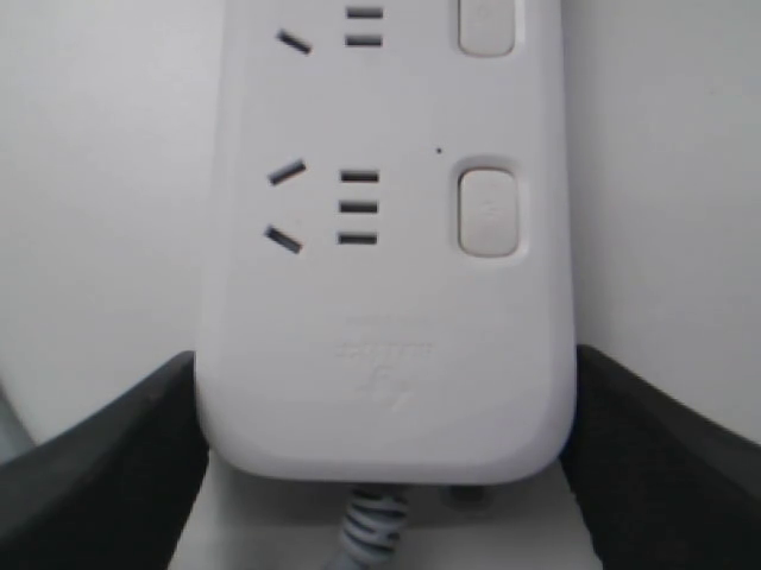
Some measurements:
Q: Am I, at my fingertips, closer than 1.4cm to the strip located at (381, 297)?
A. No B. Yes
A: A
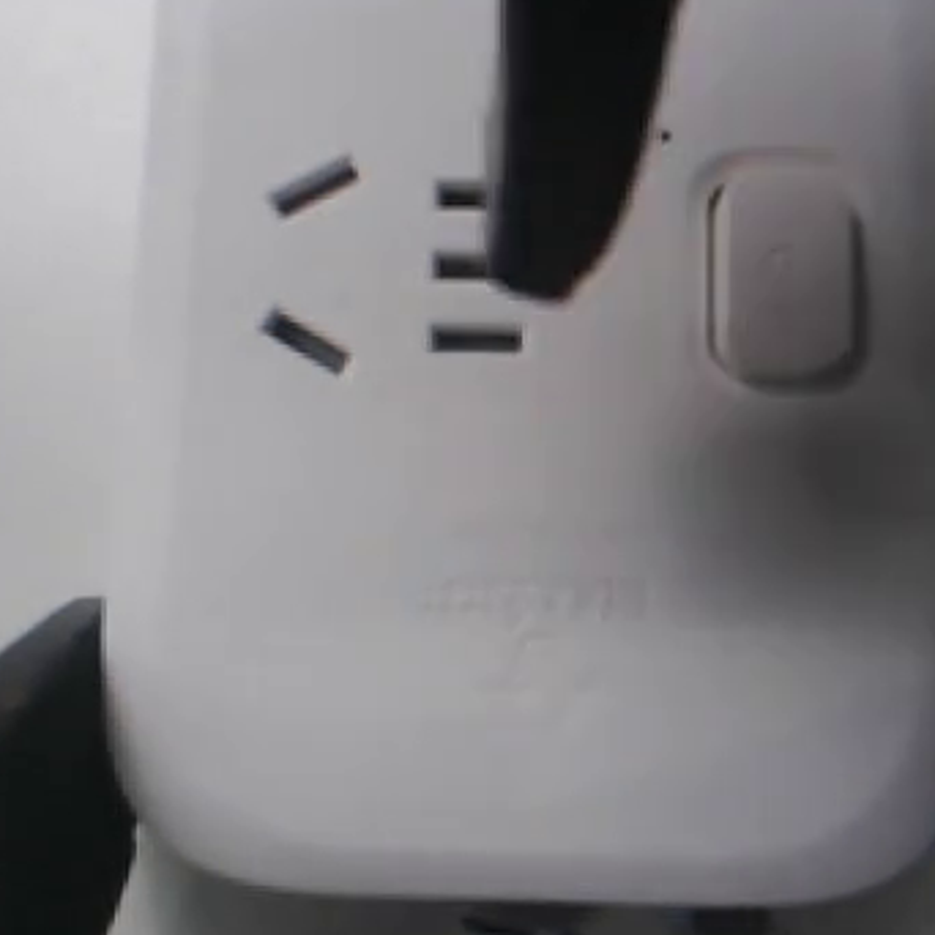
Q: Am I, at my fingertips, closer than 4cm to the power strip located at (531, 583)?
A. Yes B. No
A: A
